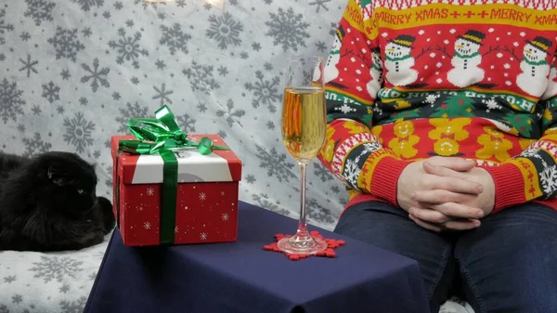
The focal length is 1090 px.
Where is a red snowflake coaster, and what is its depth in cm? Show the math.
Pixel: (300, 256)
Opposite edges: (263, 247), (345, 242)
Size in pixels = sqrt((345 - 263)^2 + (247 - 242)^2) = 82 px
Physical size: about 9.8 cm
Depth = focal length * physical size / size in pixels = 1090 * 9.8 / 82 = 130.3 cm
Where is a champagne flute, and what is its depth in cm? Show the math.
Pixel: (304, 136)
Opposite edges: (302, 253), (305, 56)
Size in pixels = sqrt((305 - 302)^2 + (253 - 56)^2) = 197 px
Physical size: about 22.1 cm
Depth = focal length * physical size / size in pixels = 1090 * 22.1 / 197 = 122.3 cm
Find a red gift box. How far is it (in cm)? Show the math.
Pixel: (191, 195)
Opposite edges: (113, 194), (238, 196)
Size in pixels = sqrt((238 - 113)^2 + (196 - 194)^2) = 125 px
Physical size: about 14.8 cm
Depth = focal length * physical size / size in pixels = 1090 * 14.8 / 125 = 129.1 cm
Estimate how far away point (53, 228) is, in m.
1.772
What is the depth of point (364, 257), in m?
1.254
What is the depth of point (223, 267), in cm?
121.5
